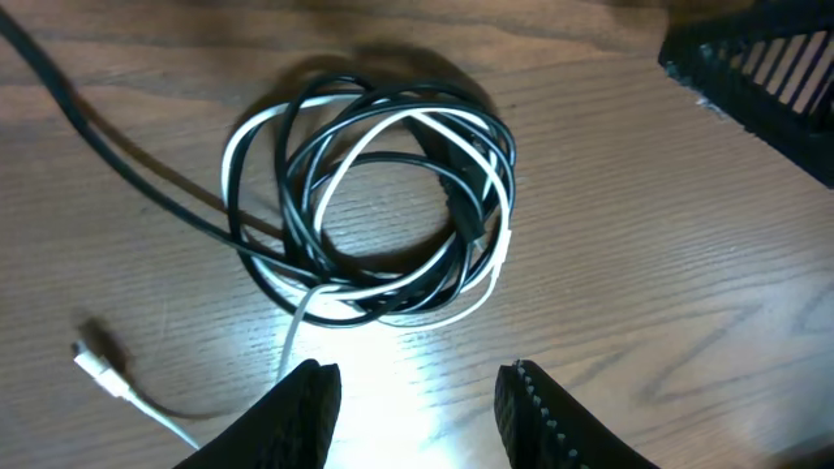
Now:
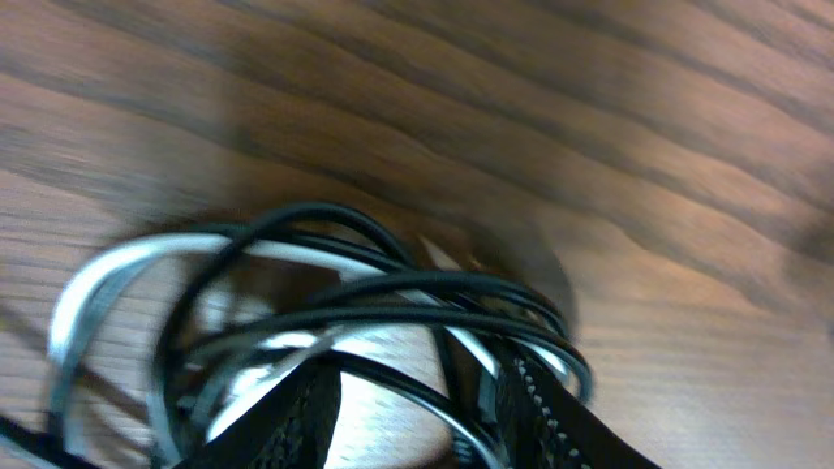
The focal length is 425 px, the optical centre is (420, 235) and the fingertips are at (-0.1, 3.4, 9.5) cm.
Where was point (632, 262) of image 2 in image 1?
[510, 46]
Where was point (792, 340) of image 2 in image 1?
[643, 67]
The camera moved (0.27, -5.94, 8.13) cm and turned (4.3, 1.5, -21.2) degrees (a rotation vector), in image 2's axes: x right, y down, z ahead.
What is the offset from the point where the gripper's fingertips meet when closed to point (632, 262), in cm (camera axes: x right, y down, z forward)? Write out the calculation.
In image 1: (510, 46)
Lens distortion: small
With the camera's turn undone = (510, 46) rotated by (-4.3, -1.5, 21.2) degrees = (551, 125)
Parallax in y = 125 - 262 = -137 px
Pixels from centre = 125 - 235 = -110 px
Depth = (focal length * move down - pixels from centre * move ahead) / parallax = (425 * (-5.94) - (-110) * 8.13) / (-137) = (-2524.5 - (-894.3)) / (-137) = -1630.2 / (-137) = 11.9 cm
Right of the camera = (x - centre x) * depth / focal length = (632 - 420) * 11.9 / 425 = 5.9 cm
Down from the camera = (y - centre y) * depth / focal length = (262 - 235) * 11.9 / 425 = 0.8 cm
Offset = (right, down, depth) - fingertips = (5.9, 0.8, 11.9) - (-0.1, 3.4, 9.5) = (6.0, -2.6, 2.4) cm
Would the fingertips close on that exact spot? no
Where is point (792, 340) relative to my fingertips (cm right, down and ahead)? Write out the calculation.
In image 1: (643, 67)
Lens distortion: small
With the camera's turn undone = (643, 67) rotated by (-4.3, -1.5, 21.2) degrees = (663, 190)
Parallax in y = 190 - 340 = -150 px
Pixels from centre = 190 - 235 = -45 px
Depth = (focal length * move down - pixels from centre * move ahead) / parallax = (425 * (-5.94) - (-45) * 8.13) / (-150) = (-2524.5 - (-365.85)) / (-150) = -2158.65 / (-150) = 14.4 cm
Right of the camera ~ 12.8 cm
Down from the camera ~ 3.6 cm
Offset = (right, down, depth) - fingertips = (12.8, 3.6, 14.4) - (-0.1, 3.4, 9.5) = (12.9, 0.2, 4.9) cm
Would the fingertips close on that exact spot? no
